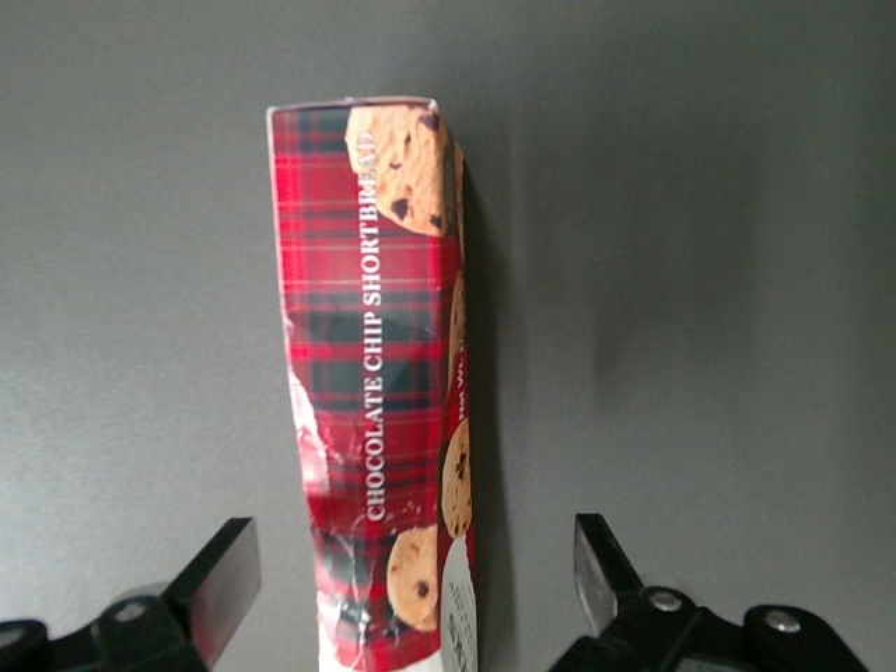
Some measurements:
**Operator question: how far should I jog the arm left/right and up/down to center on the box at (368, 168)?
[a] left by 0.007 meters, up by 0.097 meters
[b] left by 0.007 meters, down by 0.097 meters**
a

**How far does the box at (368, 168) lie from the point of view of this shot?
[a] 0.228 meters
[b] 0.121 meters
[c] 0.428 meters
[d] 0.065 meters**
b

